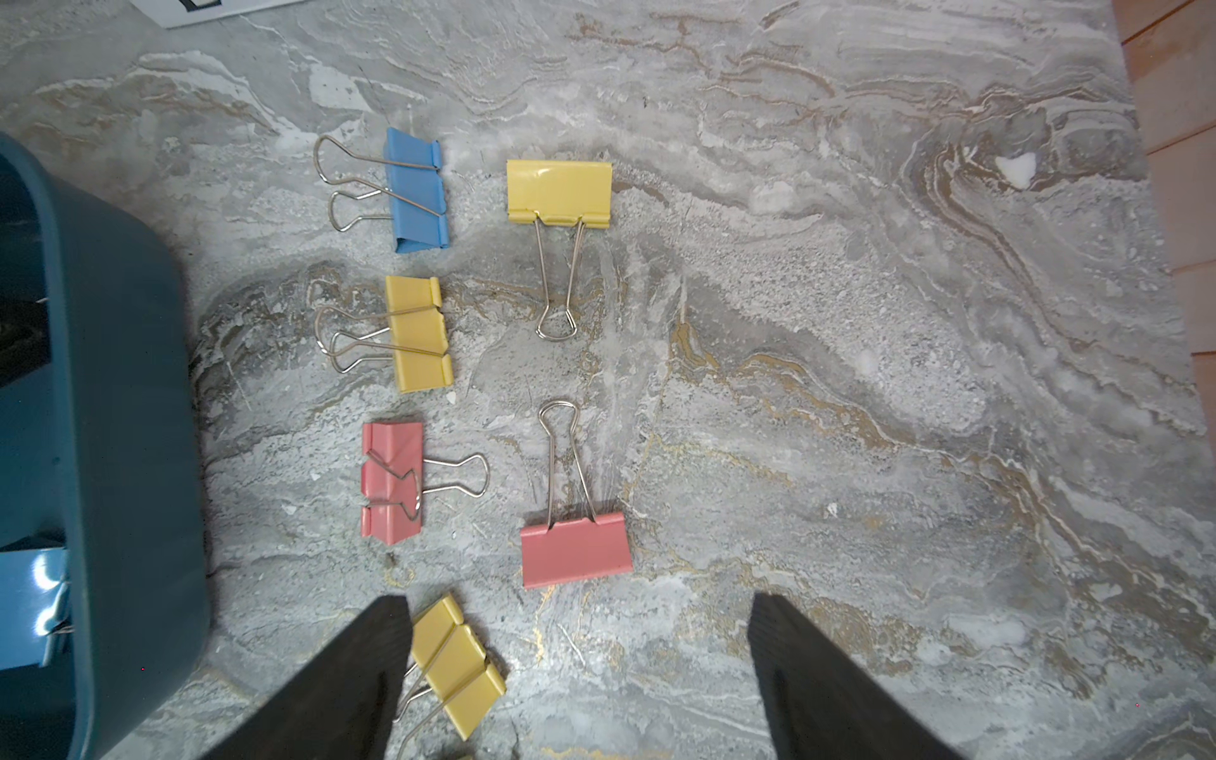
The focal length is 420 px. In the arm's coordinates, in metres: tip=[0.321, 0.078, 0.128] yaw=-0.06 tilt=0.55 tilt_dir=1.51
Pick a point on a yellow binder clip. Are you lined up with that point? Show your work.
Yellow binder clip: pixel (415, 328)
Where the gripper would land: (587, 505)
Offset right in the picture ≈ -0.082 m
Offset up in the picture ≈ 0.080 m
Picture right, in the arm's axes = (cos(yaw), sin(yaw)) = (cos(-0.06), sin(-0.06)) = (0.998, -0.060)
Picture up, in the arm's axes = (-sin(yaw), cos(yaw)) = (0.060, 0.998)
Move = offset right * picture right + offset up * picture up = -0.082 * (0.998, -0.060) + 0.080 * (0.060, 0.998) = (-0.077, 0.085) m
Goal = tip + move = (0.321, 0.078) + (-0.077, 0.085) = (0.244, 0.163) m
Distance to move = sqrt((-0.077)^2 + 0.085^2) = 0.115 m
Lined up (within 0.02 m)? 0.115 >= 0.02, so no
